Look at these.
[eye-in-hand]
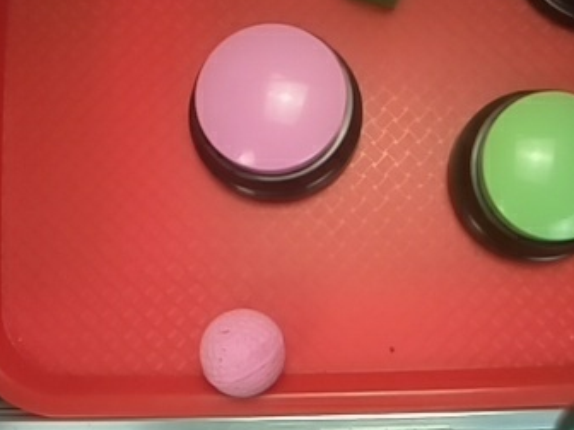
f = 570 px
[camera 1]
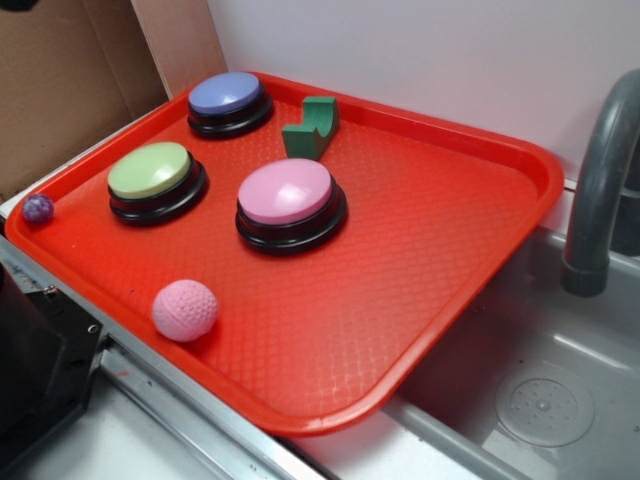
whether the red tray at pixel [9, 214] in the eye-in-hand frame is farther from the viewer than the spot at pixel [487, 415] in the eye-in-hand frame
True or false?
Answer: True.
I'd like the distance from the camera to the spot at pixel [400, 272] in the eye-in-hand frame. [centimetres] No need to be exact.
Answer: 31 centimetres.
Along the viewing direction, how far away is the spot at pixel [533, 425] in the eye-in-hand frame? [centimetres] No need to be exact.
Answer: 28 centimetres.
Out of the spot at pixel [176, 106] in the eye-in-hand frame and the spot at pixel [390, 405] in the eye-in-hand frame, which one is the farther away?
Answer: The spot at pixel [176, 106] in the eye-in-hand frame.
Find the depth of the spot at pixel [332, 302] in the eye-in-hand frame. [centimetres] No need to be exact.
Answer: 31 centimetres.
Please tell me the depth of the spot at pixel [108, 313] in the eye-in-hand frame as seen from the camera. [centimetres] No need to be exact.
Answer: 32 centimetres.
